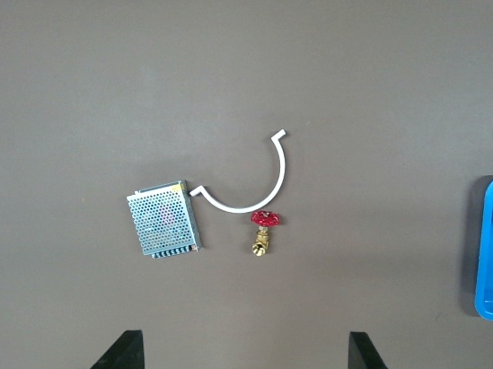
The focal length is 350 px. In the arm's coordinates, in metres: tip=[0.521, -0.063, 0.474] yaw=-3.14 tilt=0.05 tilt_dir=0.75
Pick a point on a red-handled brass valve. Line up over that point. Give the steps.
Red-handled brass valve: pixel (266, 219)
Spot straight below the gripper: (271, 224)
Gap right in the picture: about -0.008 m
Gap up in the picture: about 0.008 m
Picture right, in the arm's axes = (cos(yaw), sin(yaw)) = (cos(-3.14), sin(-3.14)) = (-1.000, -0.002)
Picture up, in the arm's axes = (-sin(yaw), cos(yaw)) = (0.002, -1.000)
Move = gap right * picture right + gap up * picture up = -0.008 * (-1.000, -0.002) + 0.008 * (0.002, -1.000) = (0.008, -0.008) m
Target = tip + move = (0.521, -0.063) + (0.008, -0.008) = (0.529, -0.071) m
Distance to move = sqrt(0.008^2 + (-0.008)^2) = 0.011 m
Already lined up (within 0.02 m)? 0.011 < 0.02, so yes
